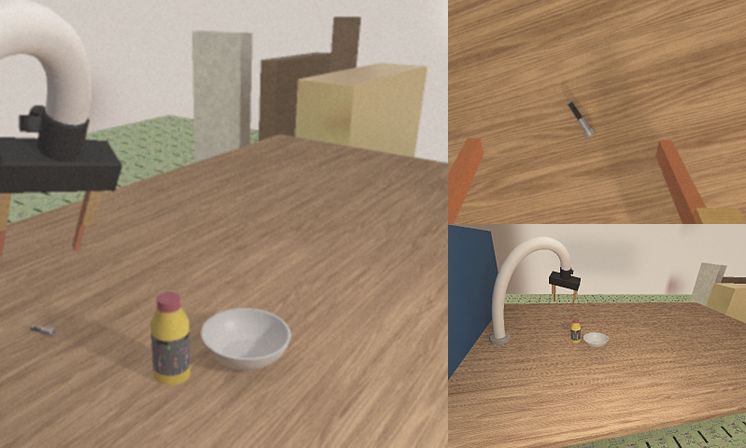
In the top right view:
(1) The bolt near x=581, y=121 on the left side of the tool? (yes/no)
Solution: no
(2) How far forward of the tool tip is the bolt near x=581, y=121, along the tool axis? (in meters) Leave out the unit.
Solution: 0.112
